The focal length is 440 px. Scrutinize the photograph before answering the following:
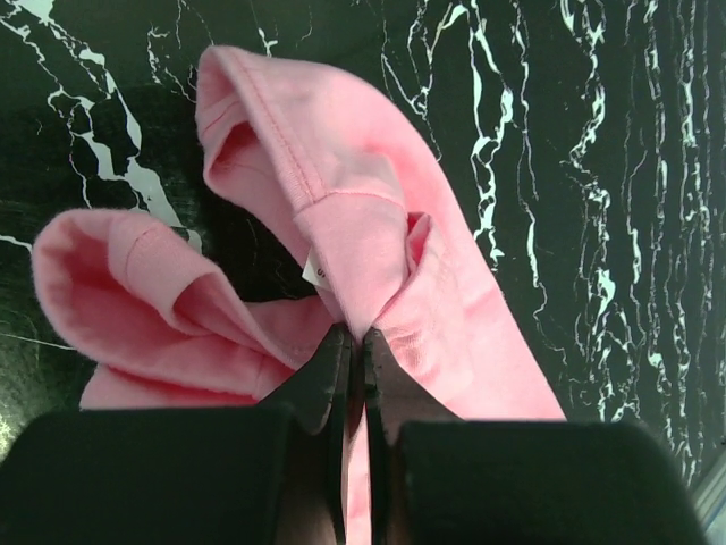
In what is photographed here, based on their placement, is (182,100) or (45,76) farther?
(182,100)

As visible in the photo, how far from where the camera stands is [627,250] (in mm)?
390

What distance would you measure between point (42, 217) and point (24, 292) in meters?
0.03

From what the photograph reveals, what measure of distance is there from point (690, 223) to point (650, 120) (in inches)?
5.46

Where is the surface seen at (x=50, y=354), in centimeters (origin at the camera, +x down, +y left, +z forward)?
(3.0, 12.0, 16.7)

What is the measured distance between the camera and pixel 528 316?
1.065 ft

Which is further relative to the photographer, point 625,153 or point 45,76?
point 625,153

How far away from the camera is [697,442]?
556mm

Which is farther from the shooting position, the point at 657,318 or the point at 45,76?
the point at 657,318

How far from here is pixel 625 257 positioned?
38.9 cm

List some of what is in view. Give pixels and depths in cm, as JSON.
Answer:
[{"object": "small white label", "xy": [311, 270], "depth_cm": 15.0}]

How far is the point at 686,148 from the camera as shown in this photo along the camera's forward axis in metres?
0.42

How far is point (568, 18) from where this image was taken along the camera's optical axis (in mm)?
302

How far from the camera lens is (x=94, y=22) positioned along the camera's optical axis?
0.16 m

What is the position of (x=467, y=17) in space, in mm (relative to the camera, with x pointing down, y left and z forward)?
(-150, -60, 254)

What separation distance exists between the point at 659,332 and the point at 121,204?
0.49 meters

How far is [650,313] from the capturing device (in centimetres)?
43.2

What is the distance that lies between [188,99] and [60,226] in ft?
0.24
